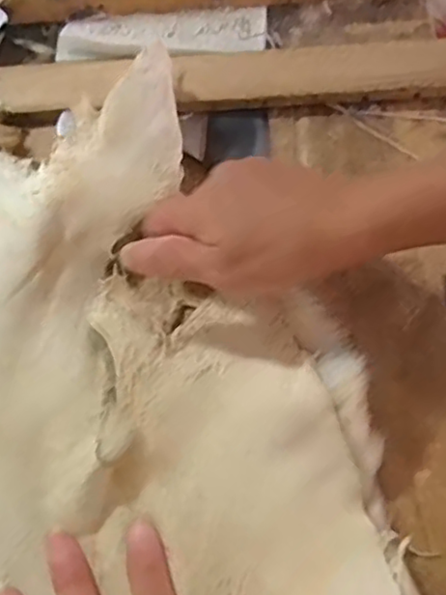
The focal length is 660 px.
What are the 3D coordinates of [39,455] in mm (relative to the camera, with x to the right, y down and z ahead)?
(-88, 74, 336)

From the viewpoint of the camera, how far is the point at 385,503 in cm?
33.3

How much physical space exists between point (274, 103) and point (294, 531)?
0.850 ft

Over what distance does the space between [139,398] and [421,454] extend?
141 mm

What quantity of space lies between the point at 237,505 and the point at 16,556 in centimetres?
10.5

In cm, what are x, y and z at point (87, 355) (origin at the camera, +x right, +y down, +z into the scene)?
(-7.1, 2.9, 35.6)

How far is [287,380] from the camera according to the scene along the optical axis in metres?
0.33

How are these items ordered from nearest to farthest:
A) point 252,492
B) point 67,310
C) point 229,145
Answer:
point 252,492 < point 67,310 < point 229,145

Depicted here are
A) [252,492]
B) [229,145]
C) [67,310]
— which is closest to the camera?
[252,492]

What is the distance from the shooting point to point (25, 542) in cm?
33.1

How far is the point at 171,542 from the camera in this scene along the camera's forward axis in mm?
325

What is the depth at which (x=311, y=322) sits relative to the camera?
361 millimetres

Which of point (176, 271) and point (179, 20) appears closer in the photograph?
point (176, 271)

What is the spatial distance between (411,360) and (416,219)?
9.9 cm

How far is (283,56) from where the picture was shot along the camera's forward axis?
0.44 meters

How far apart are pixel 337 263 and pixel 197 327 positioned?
9.7cm

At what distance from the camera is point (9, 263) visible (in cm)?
35.5

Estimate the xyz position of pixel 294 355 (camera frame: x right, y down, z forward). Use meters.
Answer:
(0.036, 0.028, 0.344)

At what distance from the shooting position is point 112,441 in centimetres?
32.7

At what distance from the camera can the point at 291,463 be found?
32.2cm

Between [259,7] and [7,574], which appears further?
[259,7]

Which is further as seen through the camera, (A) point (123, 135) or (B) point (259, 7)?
(B) point (259, 7)

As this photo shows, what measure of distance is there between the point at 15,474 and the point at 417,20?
1.303ft
